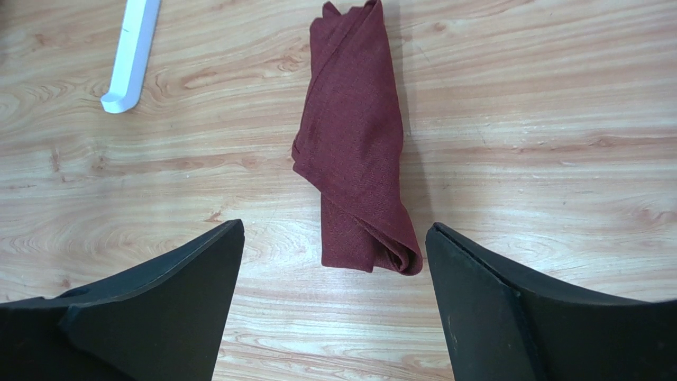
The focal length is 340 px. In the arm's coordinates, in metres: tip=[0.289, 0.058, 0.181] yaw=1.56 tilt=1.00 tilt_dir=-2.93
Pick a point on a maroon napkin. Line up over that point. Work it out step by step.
Maroon napkin: at (346, 150)
Where the gripper would land: (386, 222)
Gap right in the image ~ -0.034 m
Gap up in the image ~ 0.061 m
Image right, in the arm's axes = (cos(yaw), sin(yaw)) = (cos(1.56), sin(1.56)) = (0.011, 1.000)
Image up, in the arm's axes = (-sin(yaw), cos(yaw)) = (-1.000, 0.011)
Move = gap right * image right + gap up * image up = -0.034 * (0.011, 1.000) + 0.061 * (-1.000, 0.011) = (-0.061, -0.033) m
New position = tip + move = (0.289, 0.058) + (-0.061, -0.033) = (0.228, 0.025) m
Length of the move = sqrt((-0.061)**2 + (-0.033)**2) = 0.069 m
Lined up to begin with (within 0.02 m)? 0.069 >= 0.02, so no
